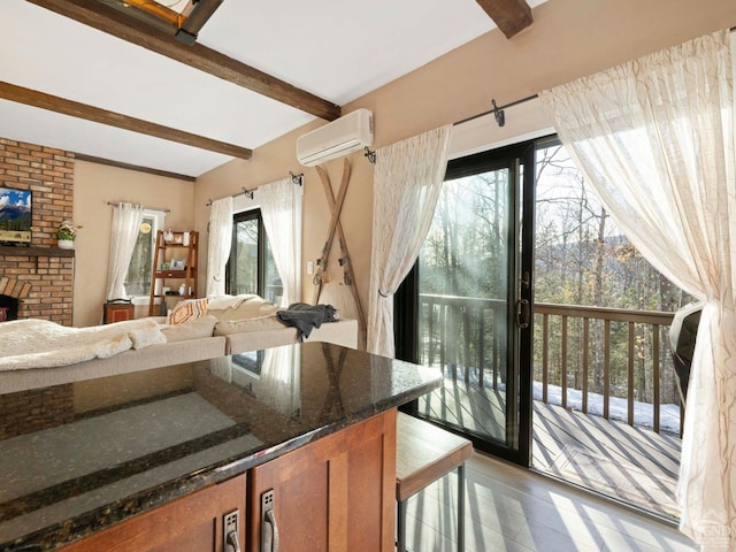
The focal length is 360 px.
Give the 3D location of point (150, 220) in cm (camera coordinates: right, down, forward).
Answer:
(-333, -85, 557)

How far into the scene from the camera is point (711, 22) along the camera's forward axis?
1.60m

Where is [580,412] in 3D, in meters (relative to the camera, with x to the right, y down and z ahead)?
(1.87, 1.20, 3.20)

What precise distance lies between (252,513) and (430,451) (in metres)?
0.85

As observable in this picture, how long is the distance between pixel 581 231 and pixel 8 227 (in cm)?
615

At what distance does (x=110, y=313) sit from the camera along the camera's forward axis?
4.88 meters

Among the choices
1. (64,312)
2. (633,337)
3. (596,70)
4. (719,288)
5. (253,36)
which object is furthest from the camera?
(64,312)

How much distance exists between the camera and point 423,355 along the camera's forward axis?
2.90 m

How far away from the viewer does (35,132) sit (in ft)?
13.3

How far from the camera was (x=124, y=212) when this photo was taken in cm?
517

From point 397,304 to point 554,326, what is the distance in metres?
1.50

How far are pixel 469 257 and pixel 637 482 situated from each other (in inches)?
66.4

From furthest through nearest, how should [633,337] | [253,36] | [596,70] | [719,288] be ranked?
[633,337] > [253,36] > [596,70] > [719,288]

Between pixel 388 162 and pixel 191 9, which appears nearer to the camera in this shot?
pixel 191 9

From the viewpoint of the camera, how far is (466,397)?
265 cm

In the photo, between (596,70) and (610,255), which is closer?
(596,70)

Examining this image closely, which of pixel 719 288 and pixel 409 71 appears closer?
pixel 719 288

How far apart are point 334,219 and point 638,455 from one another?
2.95 m

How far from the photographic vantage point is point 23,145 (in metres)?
4.36

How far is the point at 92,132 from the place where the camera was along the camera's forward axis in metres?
4.08

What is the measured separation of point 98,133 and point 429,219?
399cm

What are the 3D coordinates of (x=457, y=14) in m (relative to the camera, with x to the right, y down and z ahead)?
(0.54, -1.58, 2.20)

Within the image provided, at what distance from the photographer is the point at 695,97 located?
155 centimetres
